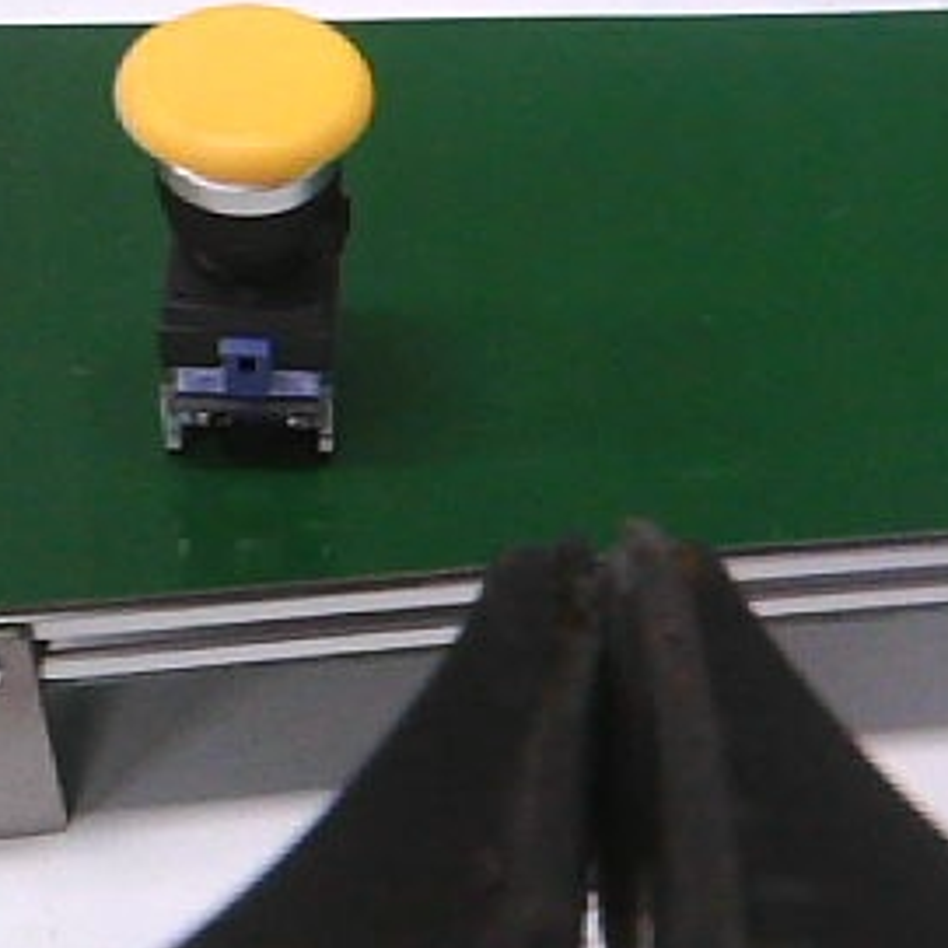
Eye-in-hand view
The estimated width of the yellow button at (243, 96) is 4 centimetres.
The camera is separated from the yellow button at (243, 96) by 26 centimetres.
